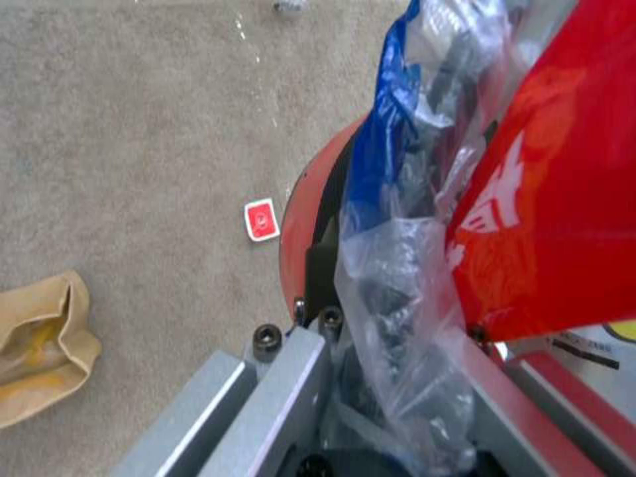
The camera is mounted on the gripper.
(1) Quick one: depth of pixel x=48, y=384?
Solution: Depth: 33.1 centimeters.
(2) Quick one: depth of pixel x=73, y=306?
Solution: Depth: 34.6 centimeters.
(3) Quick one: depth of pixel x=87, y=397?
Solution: Depth: 38.8 centimeters.
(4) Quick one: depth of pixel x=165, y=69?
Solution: Depth: 50.3 centimeters.
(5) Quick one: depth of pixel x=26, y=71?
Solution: Depth: 42.8 centimeters.
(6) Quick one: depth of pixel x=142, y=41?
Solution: Depth: 49.7 centimeters.
